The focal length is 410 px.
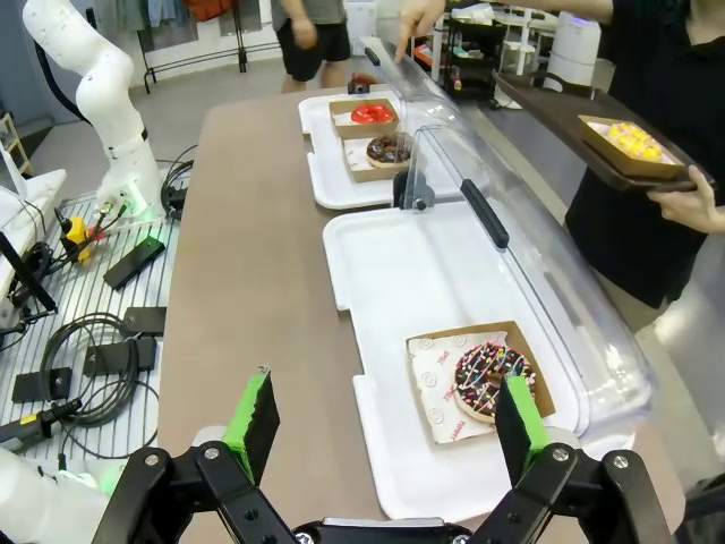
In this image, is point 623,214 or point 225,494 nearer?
point 225,494

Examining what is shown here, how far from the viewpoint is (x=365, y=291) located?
55.4cm

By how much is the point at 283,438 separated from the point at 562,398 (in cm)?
32.2

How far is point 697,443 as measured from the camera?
116.0cm

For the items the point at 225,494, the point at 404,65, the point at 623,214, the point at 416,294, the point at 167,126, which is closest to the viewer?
the point at 225,494

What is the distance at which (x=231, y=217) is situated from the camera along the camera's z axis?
682mm

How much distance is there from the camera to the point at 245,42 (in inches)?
143.10

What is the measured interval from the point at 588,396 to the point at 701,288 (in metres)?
2.165

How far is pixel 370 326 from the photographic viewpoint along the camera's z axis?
0.516 meters

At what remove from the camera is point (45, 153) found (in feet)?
9.318

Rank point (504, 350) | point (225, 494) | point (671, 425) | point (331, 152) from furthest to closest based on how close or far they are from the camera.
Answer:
point (671, 425)
point (331, 152)
point (504, 350)
point (225, 494)

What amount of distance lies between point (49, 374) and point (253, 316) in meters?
0.458

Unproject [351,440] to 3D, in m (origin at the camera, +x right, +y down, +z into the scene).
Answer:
(-0.012, 0.173, 0.422)

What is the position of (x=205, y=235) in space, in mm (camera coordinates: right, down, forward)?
(-263, -76, 651)

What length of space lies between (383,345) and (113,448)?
18.45 inches

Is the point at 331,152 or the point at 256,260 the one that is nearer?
the point at 256,260

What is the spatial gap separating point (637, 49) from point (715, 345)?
171.0 cm

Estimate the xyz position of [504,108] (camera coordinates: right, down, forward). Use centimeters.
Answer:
(110.8, -134.8, 288.9)

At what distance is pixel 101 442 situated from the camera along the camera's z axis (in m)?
0.540

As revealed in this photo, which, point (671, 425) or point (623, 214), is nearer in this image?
point (623, 214)

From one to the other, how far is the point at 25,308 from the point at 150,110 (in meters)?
3.170

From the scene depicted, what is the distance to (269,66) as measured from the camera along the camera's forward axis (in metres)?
3.631

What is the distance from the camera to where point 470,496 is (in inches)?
14.08
